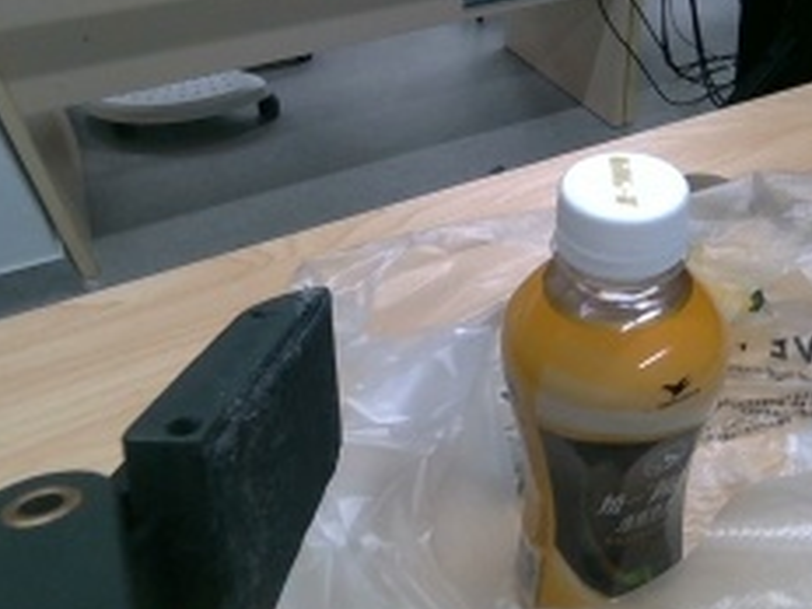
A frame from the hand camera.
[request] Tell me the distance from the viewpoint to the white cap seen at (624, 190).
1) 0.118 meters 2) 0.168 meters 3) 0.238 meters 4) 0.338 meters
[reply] 2) 0.168 meters
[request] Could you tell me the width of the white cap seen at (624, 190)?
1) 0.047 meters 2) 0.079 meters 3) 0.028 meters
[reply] 3) 0.028 meters
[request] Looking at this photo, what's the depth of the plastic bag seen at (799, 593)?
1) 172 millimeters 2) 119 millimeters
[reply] 1) 172 millimeters
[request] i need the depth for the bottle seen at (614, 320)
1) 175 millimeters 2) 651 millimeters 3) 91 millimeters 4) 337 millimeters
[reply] 1) 175 millimeters
